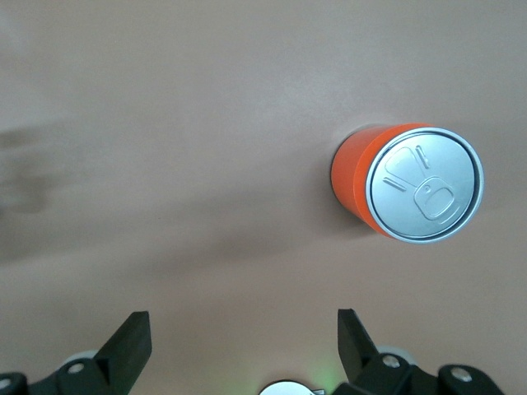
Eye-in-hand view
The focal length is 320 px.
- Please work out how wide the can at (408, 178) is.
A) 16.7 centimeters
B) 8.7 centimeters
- A)
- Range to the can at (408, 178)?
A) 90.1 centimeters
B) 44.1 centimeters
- B)
